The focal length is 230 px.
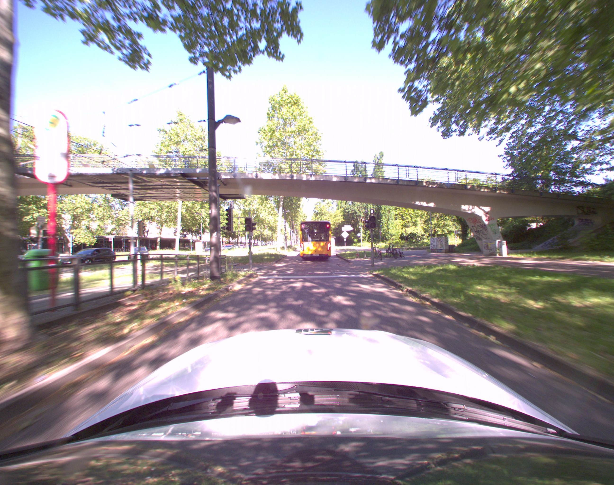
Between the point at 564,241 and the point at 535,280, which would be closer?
the point at 535,280

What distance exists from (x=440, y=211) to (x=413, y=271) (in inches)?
392

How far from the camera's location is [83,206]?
36602 mm

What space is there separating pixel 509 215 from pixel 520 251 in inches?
106

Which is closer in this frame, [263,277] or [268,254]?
[263,277]

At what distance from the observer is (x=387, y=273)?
31.0 ft

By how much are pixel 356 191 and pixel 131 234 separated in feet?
42.0

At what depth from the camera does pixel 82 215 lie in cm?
3912

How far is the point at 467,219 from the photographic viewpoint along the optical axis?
17.7 metres

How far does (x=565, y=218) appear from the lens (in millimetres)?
20345

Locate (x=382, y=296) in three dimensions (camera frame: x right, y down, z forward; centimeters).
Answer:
(201, 153, 648)

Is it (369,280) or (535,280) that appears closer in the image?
(535,280)

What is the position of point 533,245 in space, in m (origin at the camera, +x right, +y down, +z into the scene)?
(18.45, 0.38, 19.10)

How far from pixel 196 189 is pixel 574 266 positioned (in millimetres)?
18599

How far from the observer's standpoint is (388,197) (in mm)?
15755

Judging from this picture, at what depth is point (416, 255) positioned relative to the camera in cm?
1923

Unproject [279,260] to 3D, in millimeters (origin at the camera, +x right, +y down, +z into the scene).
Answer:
(-2693, 1583, 19395)

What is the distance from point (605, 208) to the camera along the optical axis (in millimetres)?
17275

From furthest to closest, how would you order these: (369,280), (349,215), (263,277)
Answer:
(349,215) → (263,277) → (369,280)

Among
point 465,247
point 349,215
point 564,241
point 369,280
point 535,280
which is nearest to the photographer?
point 535,280

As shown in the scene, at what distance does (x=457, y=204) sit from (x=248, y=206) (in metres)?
43.5

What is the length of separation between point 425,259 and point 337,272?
6707mm

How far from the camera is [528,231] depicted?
21.4 m
